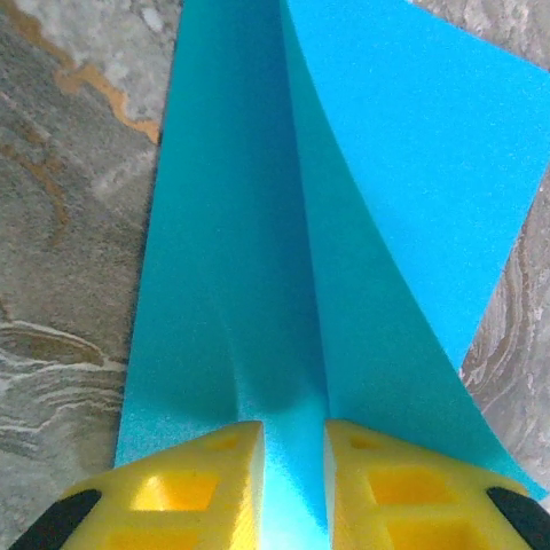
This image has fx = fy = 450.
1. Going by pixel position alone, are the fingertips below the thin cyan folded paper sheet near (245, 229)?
Yes.
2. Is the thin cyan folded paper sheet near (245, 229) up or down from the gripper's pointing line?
The gripper should go up.
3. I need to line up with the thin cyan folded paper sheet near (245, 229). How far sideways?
0.8 centimeters to the left, roughly.
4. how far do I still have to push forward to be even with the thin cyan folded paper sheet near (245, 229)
It's 0.6 centimeters.
